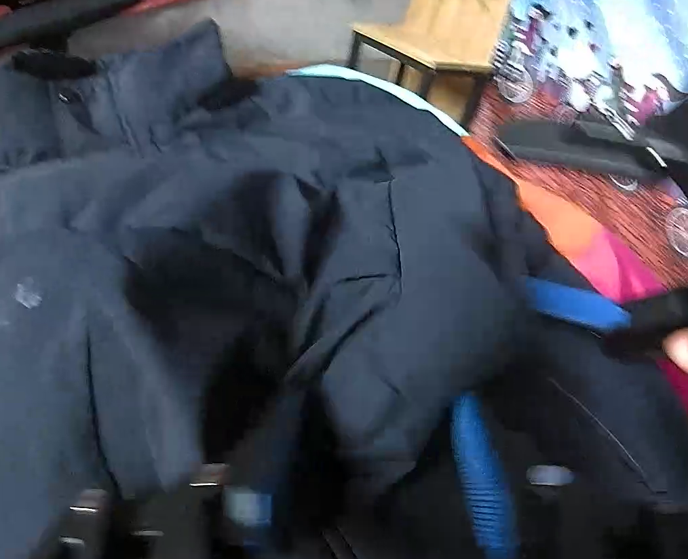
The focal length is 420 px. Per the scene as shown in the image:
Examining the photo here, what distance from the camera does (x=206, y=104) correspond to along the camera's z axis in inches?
11.36

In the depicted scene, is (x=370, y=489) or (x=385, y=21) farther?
(x=385, y=21)

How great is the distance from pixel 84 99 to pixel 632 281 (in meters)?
0.454

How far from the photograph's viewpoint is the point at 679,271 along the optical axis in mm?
630

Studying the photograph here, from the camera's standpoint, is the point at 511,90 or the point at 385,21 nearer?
the point at 511,90

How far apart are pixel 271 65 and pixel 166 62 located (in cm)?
155.2

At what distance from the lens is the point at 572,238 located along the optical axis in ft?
0.961

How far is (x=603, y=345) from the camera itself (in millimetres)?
186

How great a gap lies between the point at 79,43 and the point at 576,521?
1744 mm

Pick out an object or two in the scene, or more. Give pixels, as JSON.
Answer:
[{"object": "dark navy padded jacket", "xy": [115, 265]}]

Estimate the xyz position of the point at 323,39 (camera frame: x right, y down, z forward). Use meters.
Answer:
(-0.119, -1.157, 1.776)

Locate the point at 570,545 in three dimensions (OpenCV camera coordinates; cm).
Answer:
(3.9, 4.7, 5.4)

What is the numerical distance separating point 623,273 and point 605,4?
685 mm

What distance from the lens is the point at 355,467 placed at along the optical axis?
13.2cm

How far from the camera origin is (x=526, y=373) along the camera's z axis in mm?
178

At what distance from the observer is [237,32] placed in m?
1.510

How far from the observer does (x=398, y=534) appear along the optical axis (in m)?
0.115

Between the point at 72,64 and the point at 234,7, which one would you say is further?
the point at 234,7
